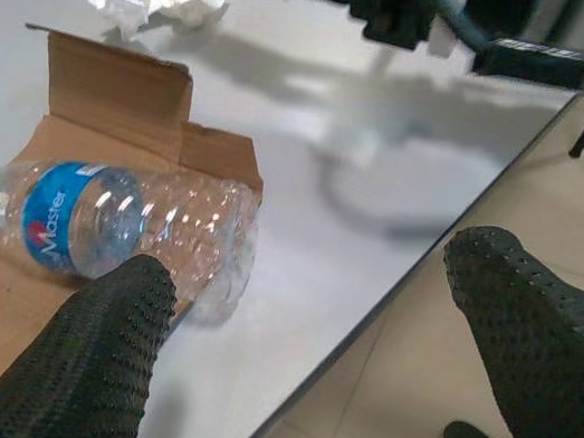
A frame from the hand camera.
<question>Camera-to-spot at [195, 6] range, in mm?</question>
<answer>311 mm</answer>
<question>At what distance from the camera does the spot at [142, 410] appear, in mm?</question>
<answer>80 mm</answer>
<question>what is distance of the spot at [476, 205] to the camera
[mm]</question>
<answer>239 mm</answer>
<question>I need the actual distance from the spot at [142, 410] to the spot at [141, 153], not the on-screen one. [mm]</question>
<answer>194 mm</answer>
